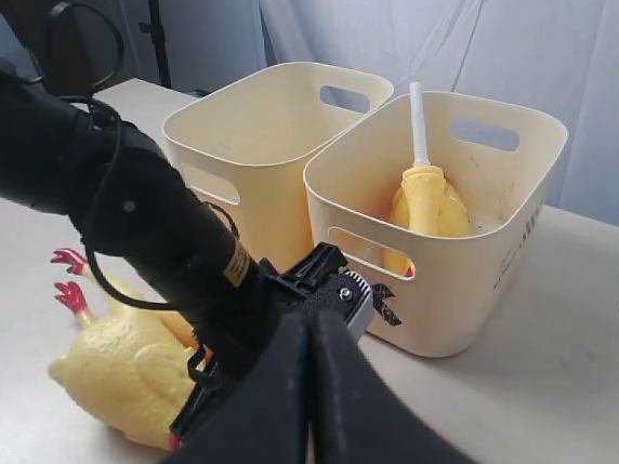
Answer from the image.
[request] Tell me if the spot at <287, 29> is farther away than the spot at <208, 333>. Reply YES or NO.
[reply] YES.
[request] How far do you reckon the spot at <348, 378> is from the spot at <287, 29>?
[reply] Around 109.9 centimeters.
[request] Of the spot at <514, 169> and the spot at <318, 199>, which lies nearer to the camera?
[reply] The spot at <318, 199>.
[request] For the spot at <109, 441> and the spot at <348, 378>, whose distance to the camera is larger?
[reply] The spot at <109, 441> is the farther one.
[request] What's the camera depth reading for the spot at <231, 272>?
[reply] It's about 30.7 centimeters away.
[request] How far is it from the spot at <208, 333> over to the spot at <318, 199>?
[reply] I get 15.2 centimeters.
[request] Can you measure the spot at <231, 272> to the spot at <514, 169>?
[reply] Straight line: 38.0 centimeters.
